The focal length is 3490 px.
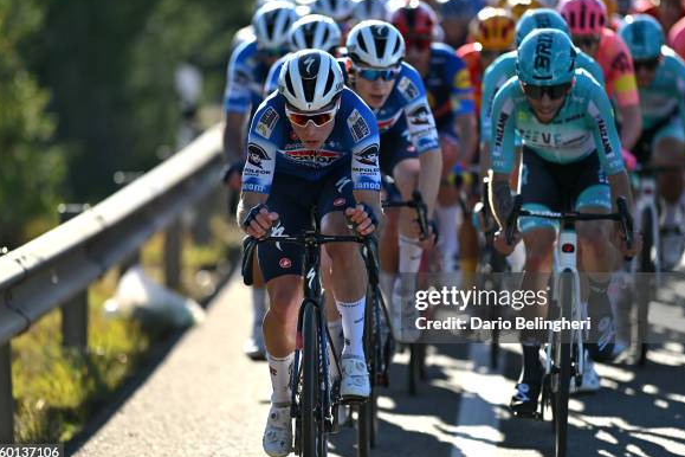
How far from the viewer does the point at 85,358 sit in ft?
68.6

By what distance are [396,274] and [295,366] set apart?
618cm

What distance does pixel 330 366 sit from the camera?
17.0 meters

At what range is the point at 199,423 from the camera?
18968 mm

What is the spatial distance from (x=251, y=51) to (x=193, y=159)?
14.7ft

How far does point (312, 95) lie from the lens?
52.3ft

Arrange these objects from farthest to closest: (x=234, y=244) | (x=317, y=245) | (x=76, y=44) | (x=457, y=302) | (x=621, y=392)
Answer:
(x=76, y=44) → (x=234, y=244) → (x=457, y=302) → (x=621, y=392) → (x=317, y=245)

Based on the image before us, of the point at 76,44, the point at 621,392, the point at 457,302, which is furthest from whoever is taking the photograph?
the point at 76,44

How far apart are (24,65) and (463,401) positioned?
1733cm

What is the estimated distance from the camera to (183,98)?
4431 cm

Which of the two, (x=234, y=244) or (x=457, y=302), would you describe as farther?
(x=234, y=244)

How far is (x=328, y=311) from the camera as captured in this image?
59.6 ft

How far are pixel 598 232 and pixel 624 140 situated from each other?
196 cm

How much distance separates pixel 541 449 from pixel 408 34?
19.7ft

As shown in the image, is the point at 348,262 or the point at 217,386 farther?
the point at 217,386

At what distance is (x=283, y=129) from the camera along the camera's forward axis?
54.7 ft

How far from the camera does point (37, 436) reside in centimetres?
1815

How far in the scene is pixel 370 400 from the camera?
701 inches

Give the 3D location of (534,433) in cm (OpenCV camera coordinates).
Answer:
(101, 109, 1849)

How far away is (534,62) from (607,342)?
213 centimetres

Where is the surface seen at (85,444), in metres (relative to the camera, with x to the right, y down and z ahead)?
(-1.33, 1.12, 18.04)

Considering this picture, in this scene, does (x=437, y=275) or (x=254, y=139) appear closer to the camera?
(x=254, y=139)

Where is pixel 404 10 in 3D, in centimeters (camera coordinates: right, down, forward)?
(41, -146, 2333)
